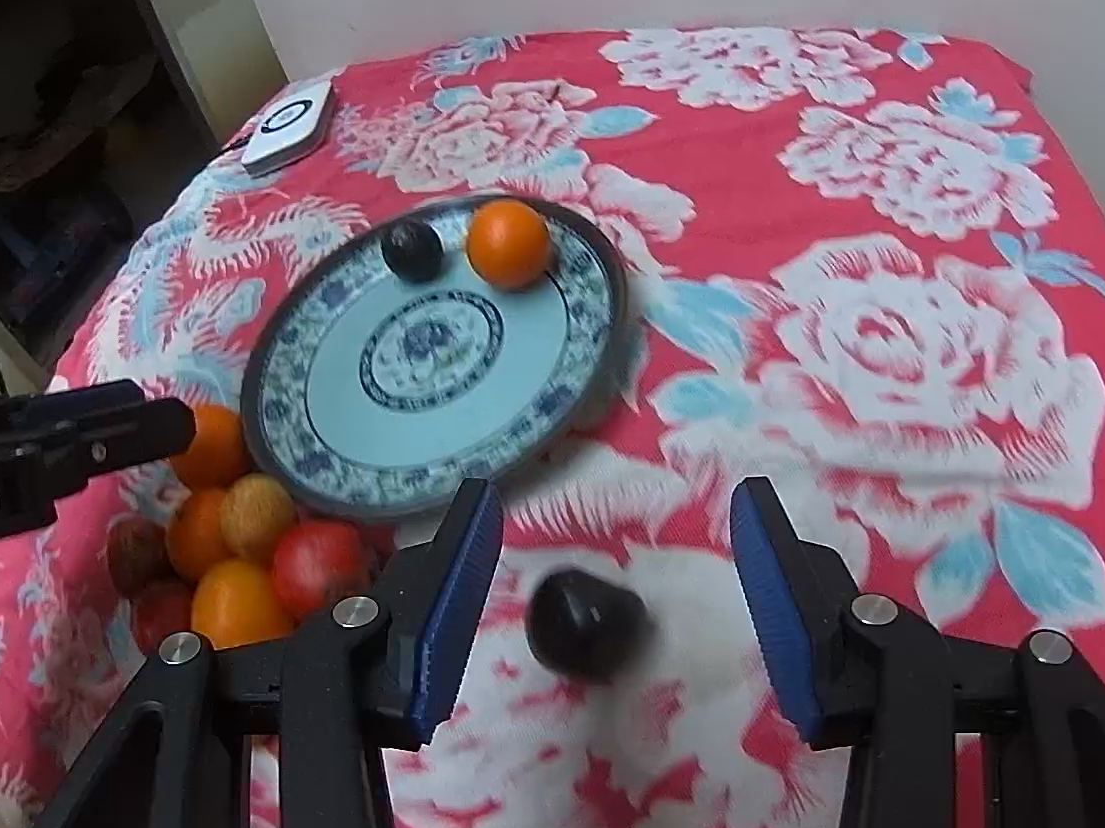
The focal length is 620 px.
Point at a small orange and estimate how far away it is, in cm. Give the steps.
Location: (509, 238)
Edges: (509, 199), (509, 289)
Apparent size = 289 − 199 = 90 px
True size ≈ 3.2 cm
Distance = focal length × true size / apparent size = 620 × 3.2 / 90 = 22.0 cm
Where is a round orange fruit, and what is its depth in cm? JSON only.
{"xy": [215, 459], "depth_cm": 17.1}
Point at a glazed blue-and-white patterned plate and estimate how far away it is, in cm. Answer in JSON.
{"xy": [381, 391], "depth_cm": 20.4}
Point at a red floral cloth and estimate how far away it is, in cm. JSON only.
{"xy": [893, 310], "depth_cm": 19.7}
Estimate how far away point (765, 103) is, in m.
0.30
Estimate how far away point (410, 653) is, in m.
0.07
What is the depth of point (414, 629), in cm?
7.2
